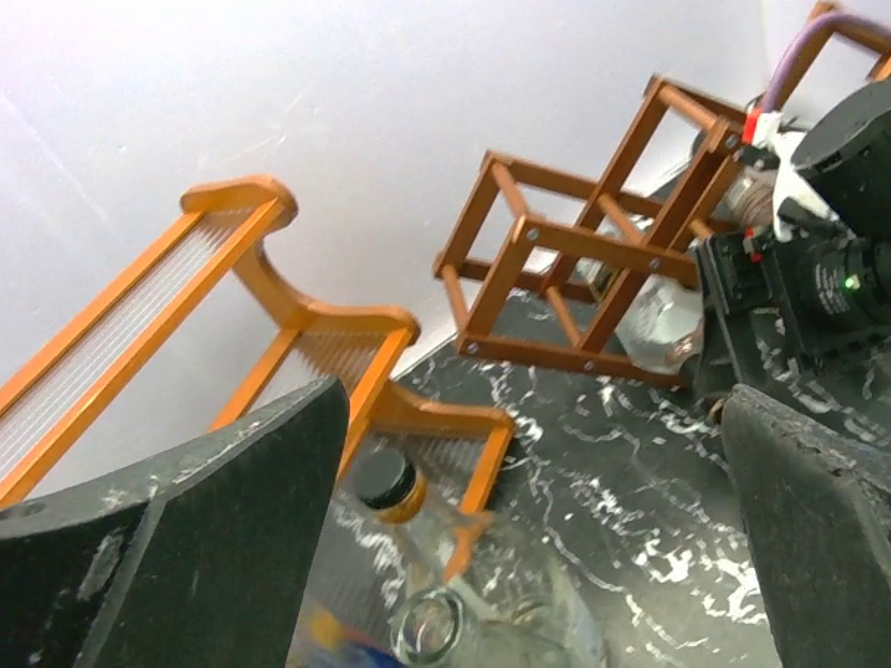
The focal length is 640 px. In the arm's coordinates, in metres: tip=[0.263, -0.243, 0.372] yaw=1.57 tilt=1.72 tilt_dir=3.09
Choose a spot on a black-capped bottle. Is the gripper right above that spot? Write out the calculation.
Black-capped bottle: at (384, 484)
Going straight down, the gripper lands: below the image
Error right in the image ≈ -0.102 m
Error up in the image ≈ 0.065 m
Image right, in the arm's axes = (cos(yaw), sin(yaw)) = (cos(1.57), sin(1.57)) = (0.001, 1.000)
Image up, in the arm's axes = (-sin(yaw), cos(yaw)) = (-1.000, 0.001)
Move = error right · image right + error up · image up = -0.102 · (0.001, 1.000) + 0.065 · (-1.000, 0.001) = (-0.065, -0.102) m
Goal = tip + move = (0.263, -0.243) + (-0.065, -0.102) = (0.198, -0.345) m
Length of the move = √((-0.065)² + (-0.102)²) = 0.121 m
Lined up (within 0.02 m)? 0.121 ≥ 0.02, so no
